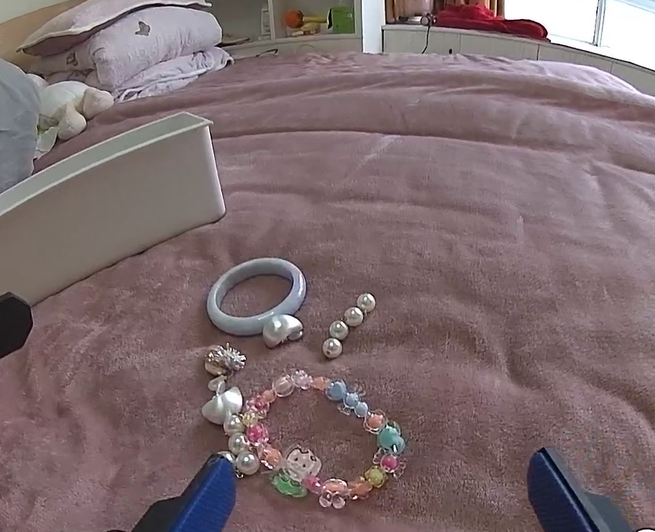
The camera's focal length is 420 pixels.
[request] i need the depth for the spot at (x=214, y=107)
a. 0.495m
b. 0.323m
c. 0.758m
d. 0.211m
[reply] c. 0.758m
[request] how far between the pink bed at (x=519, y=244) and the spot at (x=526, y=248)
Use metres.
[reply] 0.008m
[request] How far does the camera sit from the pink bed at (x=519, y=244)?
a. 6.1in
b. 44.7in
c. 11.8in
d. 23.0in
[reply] c. 11.8in
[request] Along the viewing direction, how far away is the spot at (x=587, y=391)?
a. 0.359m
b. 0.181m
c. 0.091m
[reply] b. 0.181m
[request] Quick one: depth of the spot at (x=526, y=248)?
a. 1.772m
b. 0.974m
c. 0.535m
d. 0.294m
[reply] d. 0.294m
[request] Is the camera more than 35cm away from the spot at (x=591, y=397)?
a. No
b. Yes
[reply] a. No
